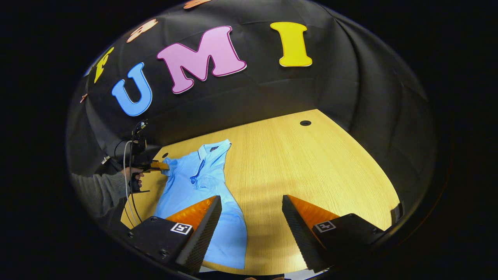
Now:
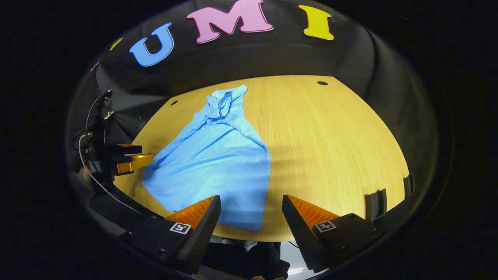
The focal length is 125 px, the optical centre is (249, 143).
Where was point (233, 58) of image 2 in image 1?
[212, 108]
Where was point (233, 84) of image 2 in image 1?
[218, 137]
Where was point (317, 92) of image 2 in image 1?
[299, 137]
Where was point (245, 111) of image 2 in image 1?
[228, 175]
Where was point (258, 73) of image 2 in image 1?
[240, 120]
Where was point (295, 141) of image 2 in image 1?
[273, 211]
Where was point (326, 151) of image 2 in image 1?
hidden
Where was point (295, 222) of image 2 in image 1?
on the gripper
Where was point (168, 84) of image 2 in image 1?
[157, 135]
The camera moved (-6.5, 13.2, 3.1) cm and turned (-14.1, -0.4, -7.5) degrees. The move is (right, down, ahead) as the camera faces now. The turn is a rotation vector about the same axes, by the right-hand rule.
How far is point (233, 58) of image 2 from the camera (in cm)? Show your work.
In image 1: (212, 108)
Lens distortion: too large to triangulate
Estimated depth ≈ 49.9 cm
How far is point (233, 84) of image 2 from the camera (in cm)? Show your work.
In image 1: (218, 137)
Lens distortion: too large to triangulate
Estimated depth ≈ 61.6 cm
